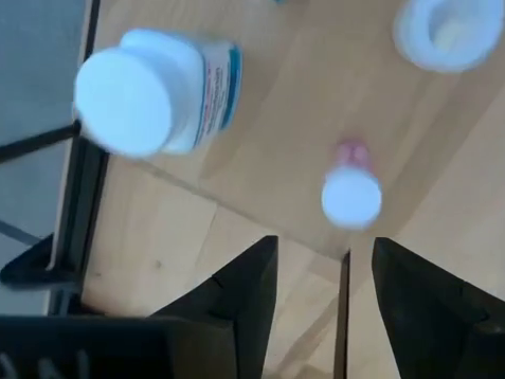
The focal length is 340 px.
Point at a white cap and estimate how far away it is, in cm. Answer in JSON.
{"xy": [352, 193], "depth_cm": 14.8}
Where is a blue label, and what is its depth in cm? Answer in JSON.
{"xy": [216, 91], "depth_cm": 16.5}
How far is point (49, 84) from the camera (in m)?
1.218
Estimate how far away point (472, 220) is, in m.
0.258
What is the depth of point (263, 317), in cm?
7.5
